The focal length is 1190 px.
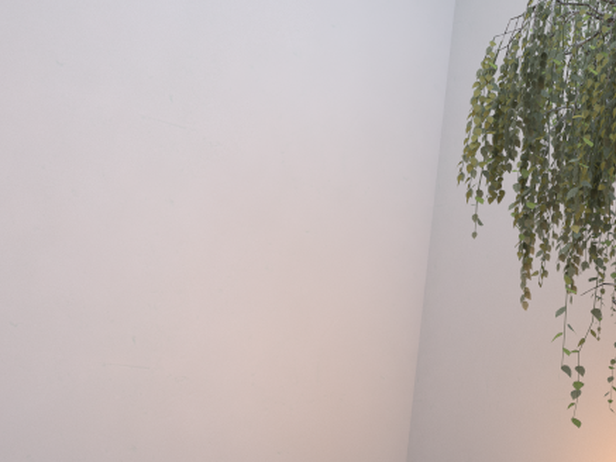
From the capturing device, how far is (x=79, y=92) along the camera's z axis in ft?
14.7

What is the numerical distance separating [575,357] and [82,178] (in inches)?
73.9

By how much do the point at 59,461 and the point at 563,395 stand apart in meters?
1.77

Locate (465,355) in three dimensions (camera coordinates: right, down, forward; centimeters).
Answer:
(65, 53, 510)

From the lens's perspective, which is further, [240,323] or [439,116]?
[439,116]

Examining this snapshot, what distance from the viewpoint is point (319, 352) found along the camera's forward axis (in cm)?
500

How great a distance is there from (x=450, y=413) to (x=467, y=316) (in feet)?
1.37

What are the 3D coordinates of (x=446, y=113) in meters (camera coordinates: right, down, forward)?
(0.59, -0.54, 5.54)

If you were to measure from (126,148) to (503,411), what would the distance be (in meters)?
1.75

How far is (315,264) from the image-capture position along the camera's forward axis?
5021mm

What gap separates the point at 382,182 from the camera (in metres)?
5.28

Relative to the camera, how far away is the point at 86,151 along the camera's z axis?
4463 mm

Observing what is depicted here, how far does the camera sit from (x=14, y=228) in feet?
14.1

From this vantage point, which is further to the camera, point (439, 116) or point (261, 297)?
point (439, 116)

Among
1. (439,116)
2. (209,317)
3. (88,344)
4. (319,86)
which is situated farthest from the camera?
(439,116)

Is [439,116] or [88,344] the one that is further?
[439,116]

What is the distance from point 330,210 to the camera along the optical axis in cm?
509

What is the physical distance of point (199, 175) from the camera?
4726 mm

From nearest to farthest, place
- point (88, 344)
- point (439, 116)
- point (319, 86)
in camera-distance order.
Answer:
point (88, 344) < point (319, 86) < point (439, 116)

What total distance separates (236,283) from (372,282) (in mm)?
668

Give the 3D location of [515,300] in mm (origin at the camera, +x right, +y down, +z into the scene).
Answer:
(830, 289, 4950)

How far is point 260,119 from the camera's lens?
16.1ft

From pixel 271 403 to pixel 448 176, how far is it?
4.29ft
